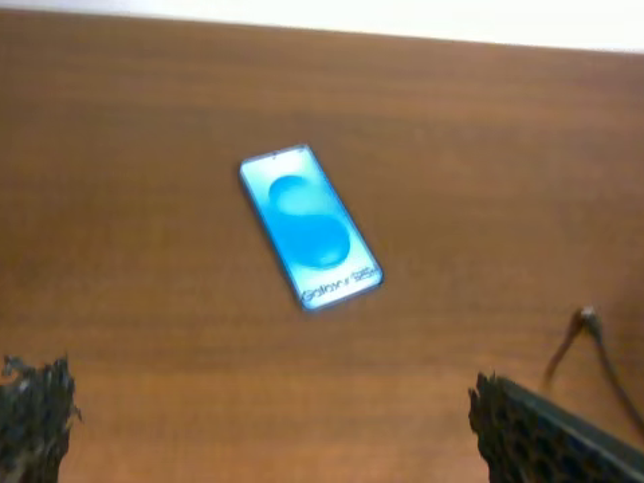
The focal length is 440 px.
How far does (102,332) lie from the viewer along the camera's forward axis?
31.4 centimetres

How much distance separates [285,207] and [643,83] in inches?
20.53

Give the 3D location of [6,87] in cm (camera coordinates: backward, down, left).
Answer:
(-41.7, -15.9, 32.6)

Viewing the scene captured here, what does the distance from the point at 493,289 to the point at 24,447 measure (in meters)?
0.38

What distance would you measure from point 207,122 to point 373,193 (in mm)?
183

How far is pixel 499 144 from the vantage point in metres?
0.49

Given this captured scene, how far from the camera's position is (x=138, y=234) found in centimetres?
36.1

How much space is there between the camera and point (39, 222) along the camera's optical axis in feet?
1.15

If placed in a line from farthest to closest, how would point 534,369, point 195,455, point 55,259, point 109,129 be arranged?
1. point 109,129
2. point 534,369
3. point 55,259
4. point 195,455

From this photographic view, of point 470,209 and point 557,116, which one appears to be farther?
point 557,116

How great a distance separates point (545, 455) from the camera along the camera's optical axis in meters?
0.08

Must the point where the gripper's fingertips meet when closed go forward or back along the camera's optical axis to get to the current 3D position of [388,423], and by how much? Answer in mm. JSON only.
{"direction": "forward", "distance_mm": 227}

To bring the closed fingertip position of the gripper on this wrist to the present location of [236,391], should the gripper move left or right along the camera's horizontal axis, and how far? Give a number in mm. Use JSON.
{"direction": "left", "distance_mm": 52}

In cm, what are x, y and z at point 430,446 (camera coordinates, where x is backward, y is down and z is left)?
(-31.9, 14.7, -7.7)

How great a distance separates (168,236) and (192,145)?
106 millimetres

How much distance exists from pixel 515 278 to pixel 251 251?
0.24m

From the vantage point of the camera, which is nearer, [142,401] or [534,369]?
[142,401]

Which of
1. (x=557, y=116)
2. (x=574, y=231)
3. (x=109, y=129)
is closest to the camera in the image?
(x=109, y=129)

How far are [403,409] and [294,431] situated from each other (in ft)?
0.27

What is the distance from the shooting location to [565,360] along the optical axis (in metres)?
0.37

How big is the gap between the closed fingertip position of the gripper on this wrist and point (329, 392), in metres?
0.24

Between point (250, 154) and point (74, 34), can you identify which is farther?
point (74, 34)

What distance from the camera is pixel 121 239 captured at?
35.5cm

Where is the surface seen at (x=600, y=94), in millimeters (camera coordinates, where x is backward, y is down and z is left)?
(-572, -183, -344)

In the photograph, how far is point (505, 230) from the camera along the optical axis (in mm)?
433

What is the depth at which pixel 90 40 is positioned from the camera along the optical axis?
472 mm

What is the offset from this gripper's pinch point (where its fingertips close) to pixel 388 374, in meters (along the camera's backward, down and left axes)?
(-0.245, 0.068, -0.060)
